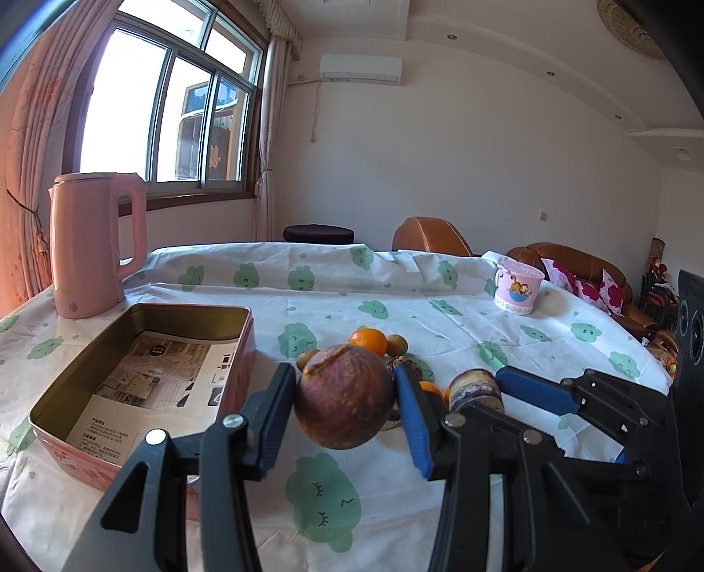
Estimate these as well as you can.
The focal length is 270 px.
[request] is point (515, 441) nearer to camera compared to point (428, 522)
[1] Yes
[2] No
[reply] [1]
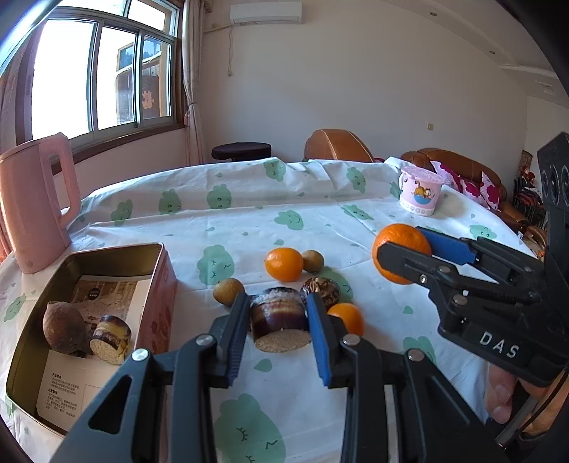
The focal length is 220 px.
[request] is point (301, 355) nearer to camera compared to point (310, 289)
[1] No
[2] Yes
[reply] [2]
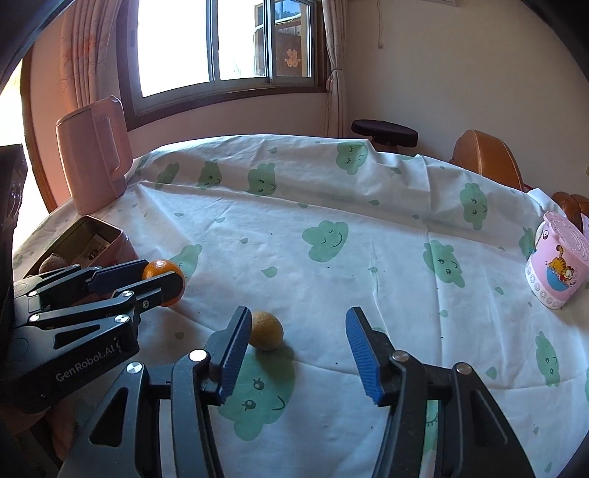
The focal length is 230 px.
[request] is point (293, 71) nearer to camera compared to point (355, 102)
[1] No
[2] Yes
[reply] [2]
